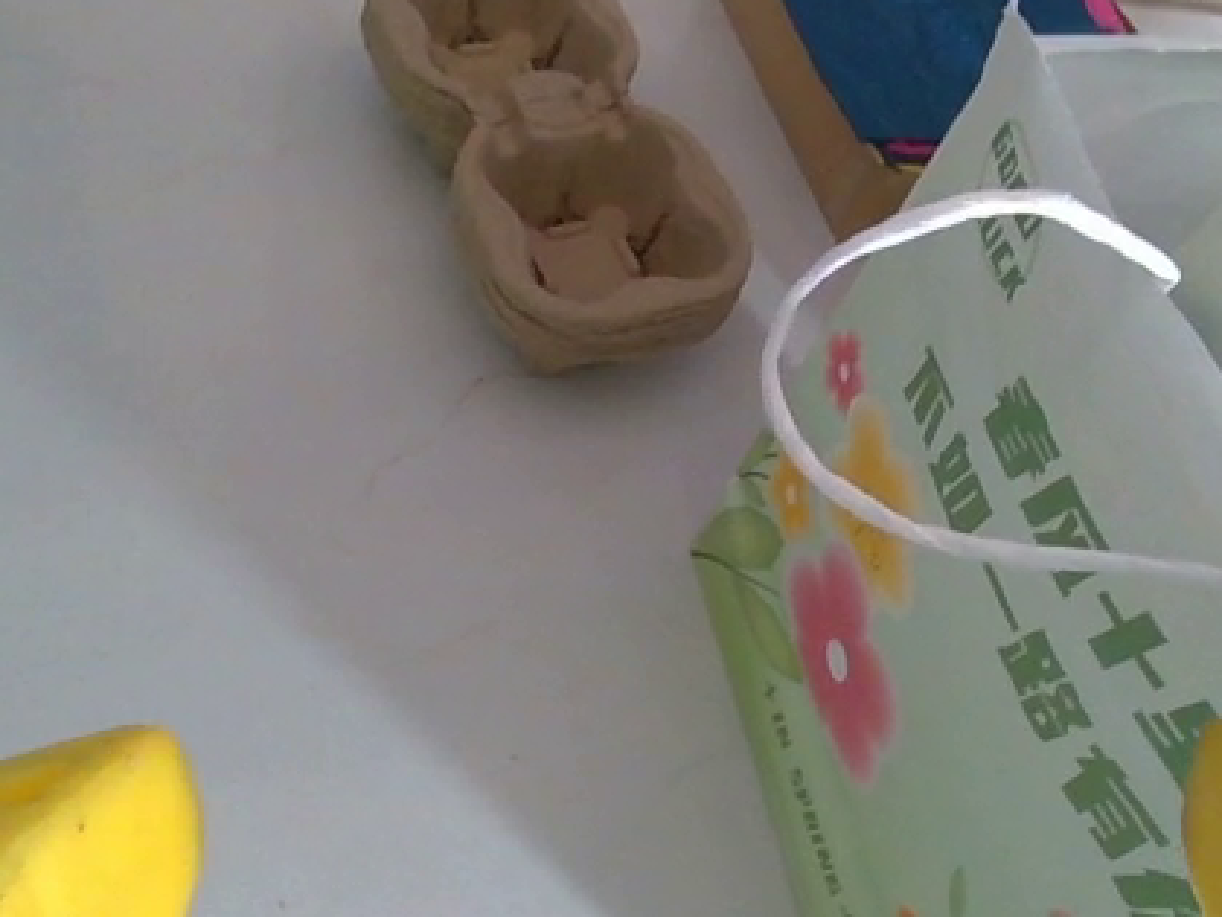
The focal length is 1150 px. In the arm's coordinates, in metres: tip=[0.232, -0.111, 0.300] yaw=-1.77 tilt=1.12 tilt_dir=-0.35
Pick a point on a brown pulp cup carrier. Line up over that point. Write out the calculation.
Brown pulp cup carrier: at (600, 228)
Going straight down, the gripper lands: below the image
Error right in the image ≈ 0.042 m
Error up in the image ≈ 0.302 m
Image right, in the arm's axes = (cos(yaw), sin(yaw)) = (cos(-1.77), sin(-1.77)) = (-0.198, -0.980)
Image up, in the arm's axes = (-sin(yaw), cos(yaw)) = (0.980, -0.198)
Move = error right × image right + error up × image up = 0.042 × (-0.198, -0.980) + 0.302 × (0.980, -0.198) = (0.288, -0.101) m
Goal = tip + move = (0.232, -0.111) + (0.288, -0.101) = (0.520, -0.212) m
Length of the move = √(0.288² + (-0.101)²) = 0.305 m
Lined up before the move (within 0.02 m)? 0.305 ≥ 0.02, so no
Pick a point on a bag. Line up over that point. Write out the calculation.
Bag: at (990, 612)
Going straight down, the gripper lands: below the image
Error right in the image ≈ 0.102 m
Error up in the image ≈ 0.077 m
Image right, in the arm's axes = (cos(yaw), sin(yaw)) = (cos(-1.77), sin(-1.77)) = (-0.198, -0.980)
Image up, in the arm's axes = (-sin(yaw), cos(yaw)) = (0.980, -0.198)
Move = error right × image right + error up × image up = 0.102 × (-0.198, -0.980) + 0.077 × (0.980, -0.198) = (0.055, -0.115) m
Goal = tip + move = (0.232, -0.111) + (0.055, -0.115) = (0.287, -0.226) m
Length of the move = √(0.055² + (-0.115)²) = 0.127 m
Lined up before the move (within 0.02 m)? 0.127 ≥ 0.02, so no
